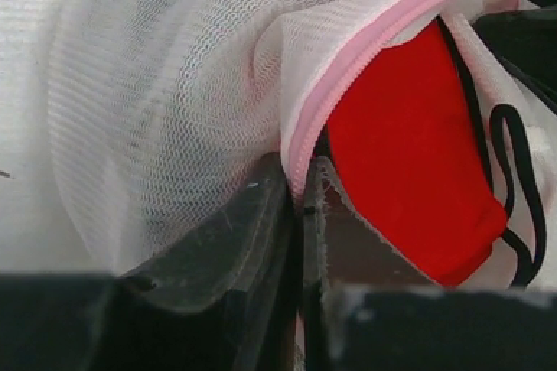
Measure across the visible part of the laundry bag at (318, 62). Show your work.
Real size ≈ 15.4 cm
Opposite edges: (49, 62), (495, 62)
Apparent size = 495 - 49 = 446 px
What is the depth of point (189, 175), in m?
0.155
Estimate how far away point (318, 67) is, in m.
0.136
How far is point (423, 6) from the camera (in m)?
0.155
